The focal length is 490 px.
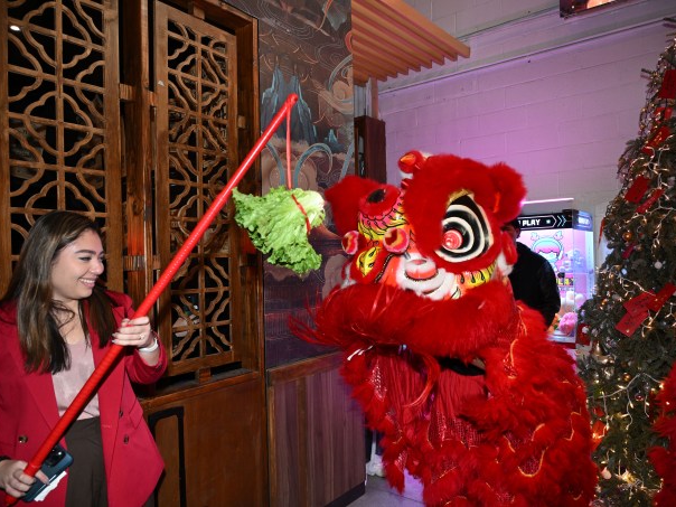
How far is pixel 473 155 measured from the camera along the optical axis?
4.76m

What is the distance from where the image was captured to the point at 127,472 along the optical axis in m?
1.52

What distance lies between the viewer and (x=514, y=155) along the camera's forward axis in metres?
4.51

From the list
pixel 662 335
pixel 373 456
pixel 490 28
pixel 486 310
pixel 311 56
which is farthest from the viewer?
pixel 490 28

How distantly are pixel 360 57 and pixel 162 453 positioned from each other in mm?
3472

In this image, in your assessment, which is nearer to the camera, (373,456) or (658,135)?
(658,135)

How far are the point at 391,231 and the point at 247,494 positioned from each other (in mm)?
1700

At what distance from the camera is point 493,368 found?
136cm

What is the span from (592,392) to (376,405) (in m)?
1.51

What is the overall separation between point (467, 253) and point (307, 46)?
6.23 ft

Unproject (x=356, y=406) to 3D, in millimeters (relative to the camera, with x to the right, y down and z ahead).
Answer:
(116, 955, 3071)

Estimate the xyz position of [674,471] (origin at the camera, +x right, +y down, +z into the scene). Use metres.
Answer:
(1.07, 0.70, 1.55)

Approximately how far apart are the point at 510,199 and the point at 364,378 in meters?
0.72

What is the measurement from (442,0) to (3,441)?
16.5ft

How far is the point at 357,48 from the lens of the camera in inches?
159

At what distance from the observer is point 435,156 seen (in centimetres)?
140

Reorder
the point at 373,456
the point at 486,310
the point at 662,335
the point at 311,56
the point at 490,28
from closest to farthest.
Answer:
the point at 486,310
the point at 662,335
the point at 311,56
the point at 373,456
the point at 490,28

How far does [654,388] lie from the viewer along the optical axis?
2.30 metres

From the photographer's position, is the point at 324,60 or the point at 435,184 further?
the point at 324,60

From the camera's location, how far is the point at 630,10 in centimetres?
386

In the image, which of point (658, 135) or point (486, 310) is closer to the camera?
point (486, 310)

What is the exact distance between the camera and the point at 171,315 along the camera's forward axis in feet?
7.07

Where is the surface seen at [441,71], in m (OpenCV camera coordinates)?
(1.03, -1.82, 4.91)
